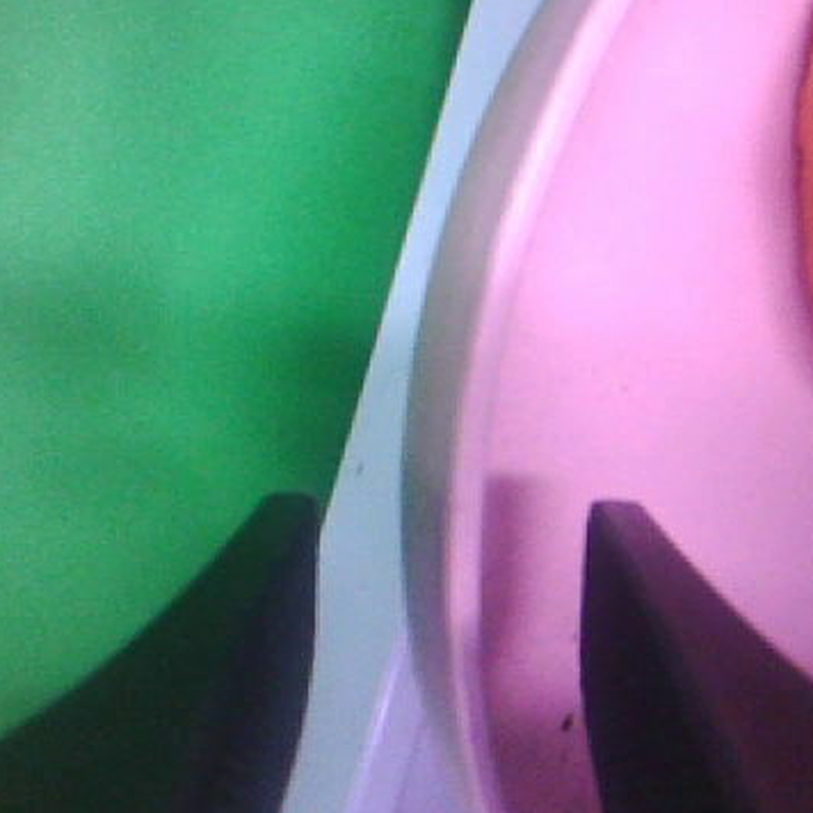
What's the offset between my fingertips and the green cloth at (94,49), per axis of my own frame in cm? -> left: 5.3 centimetres, up: 4.4 centimetres, forward: 6.9 centimetres
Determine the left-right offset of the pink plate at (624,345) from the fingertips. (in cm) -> right: 2.3 centimetres
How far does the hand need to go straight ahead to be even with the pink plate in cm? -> 4.3 centimetres
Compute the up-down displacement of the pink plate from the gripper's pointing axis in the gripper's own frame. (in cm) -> up: 0.7 centimetres
